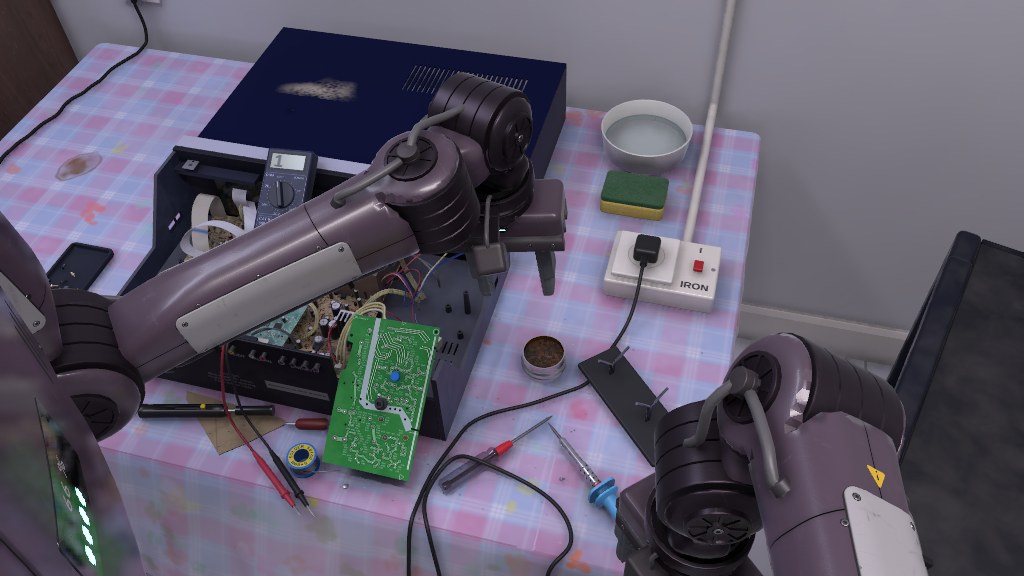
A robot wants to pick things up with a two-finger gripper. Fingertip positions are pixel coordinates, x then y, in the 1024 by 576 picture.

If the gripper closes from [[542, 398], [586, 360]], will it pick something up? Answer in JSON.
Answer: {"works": false, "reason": "slips"}

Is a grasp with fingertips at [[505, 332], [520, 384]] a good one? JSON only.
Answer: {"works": false, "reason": "slips"}

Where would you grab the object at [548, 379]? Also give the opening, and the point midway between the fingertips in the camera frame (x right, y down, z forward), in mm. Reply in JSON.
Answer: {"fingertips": [[514, 363], [572, 363]], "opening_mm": 75, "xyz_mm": [41, 98, 1152]}

